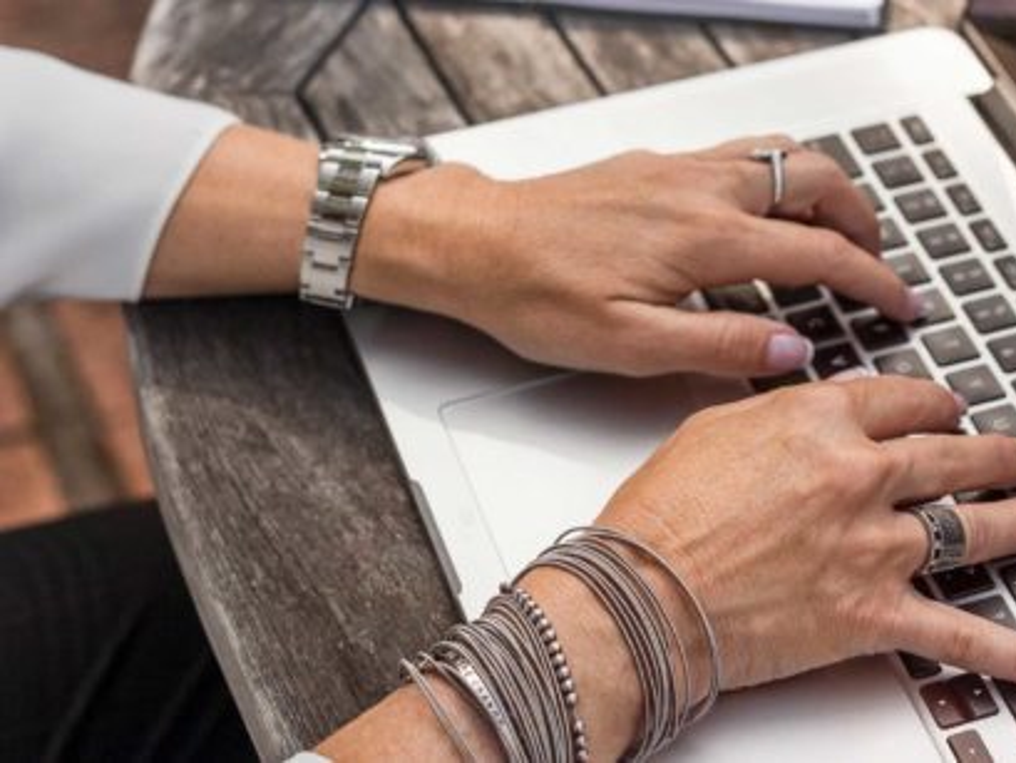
Range to the wristwatch (m)?

The range from the camera to the wristwatch is 0.788 m.

